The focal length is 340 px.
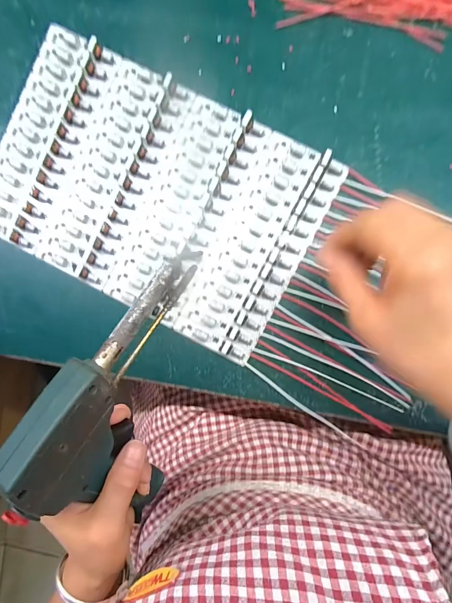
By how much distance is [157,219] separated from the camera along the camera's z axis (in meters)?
0.322

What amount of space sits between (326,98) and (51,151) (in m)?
0.248

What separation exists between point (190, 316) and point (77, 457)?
6.40 inches

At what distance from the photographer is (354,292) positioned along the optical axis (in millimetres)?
224

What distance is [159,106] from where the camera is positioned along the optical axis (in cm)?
32.5

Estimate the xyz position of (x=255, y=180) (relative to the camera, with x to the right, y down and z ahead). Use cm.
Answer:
(2.3, -10.2, 32.6)

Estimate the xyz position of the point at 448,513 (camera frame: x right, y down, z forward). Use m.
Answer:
(0.238, 0.231, 0.358)

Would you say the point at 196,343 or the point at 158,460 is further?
the point at 158,460

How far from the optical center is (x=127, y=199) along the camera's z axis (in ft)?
1.049

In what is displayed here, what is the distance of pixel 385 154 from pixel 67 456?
34.7 cm

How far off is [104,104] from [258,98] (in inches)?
5.47

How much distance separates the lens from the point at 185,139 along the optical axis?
33.0cm

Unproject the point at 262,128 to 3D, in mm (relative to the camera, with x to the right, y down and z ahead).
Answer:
(28, -145, 327)

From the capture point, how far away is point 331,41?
339mm

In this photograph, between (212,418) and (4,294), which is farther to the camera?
(212,418)

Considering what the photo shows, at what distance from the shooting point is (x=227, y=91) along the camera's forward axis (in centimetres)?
33.2

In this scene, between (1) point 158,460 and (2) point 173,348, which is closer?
(2) point 173,348

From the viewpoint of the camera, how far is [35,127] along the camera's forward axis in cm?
32.4

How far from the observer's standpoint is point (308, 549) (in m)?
0.197

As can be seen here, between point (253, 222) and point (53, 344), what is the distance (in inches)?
8.62

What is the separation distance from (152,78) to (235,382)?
28.2 centimetres
